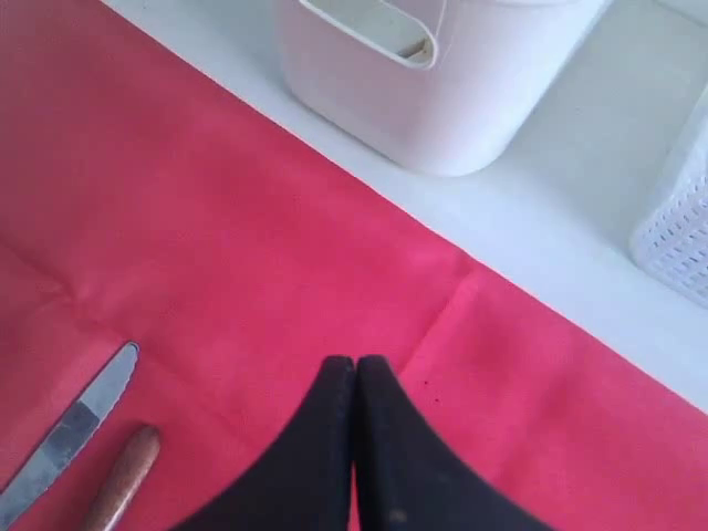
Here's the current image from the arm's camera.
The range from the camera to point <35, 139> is 12.5 in.
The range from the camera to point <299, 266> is 11.6 in.
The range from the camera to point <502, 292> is 11.5 in.
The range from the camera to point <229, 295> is 11.3 in.
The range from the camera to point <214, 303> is 11.3 in.
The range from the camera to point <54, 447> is 10.1 in.
